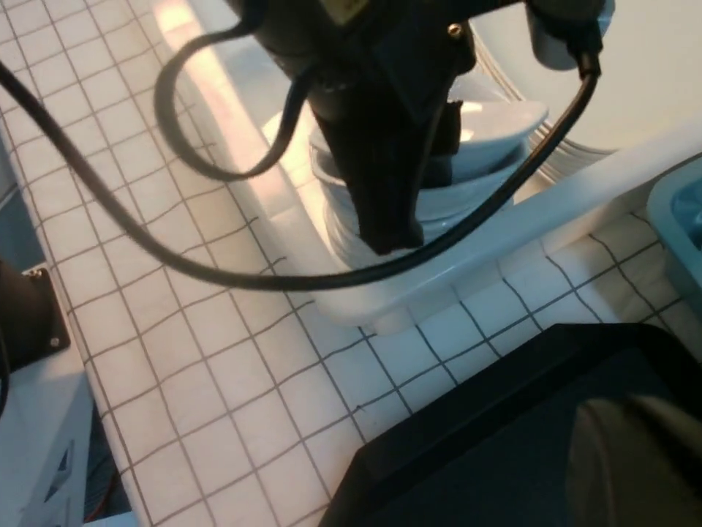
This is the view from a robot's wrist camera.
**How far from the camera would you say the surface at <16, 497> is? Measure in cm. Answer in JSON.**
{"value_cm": 54.7}

